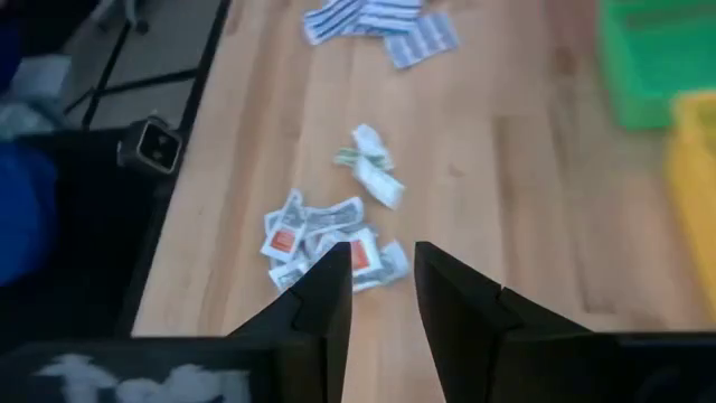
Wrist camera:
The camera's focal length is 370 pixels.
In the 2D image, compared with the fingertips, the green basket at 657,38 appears higher.
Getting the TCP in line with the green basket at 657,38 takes 22.3 centimeters to the right and 7.4 centimeters up.
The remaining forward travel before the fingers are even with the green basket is 21.1 centimeters.
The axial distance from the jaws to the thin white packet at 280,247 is 17.7 centimeters.
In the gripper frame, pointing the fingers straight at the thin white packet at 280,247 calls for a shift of 7.4 centimeters to the left and 9.0 centimeters down.
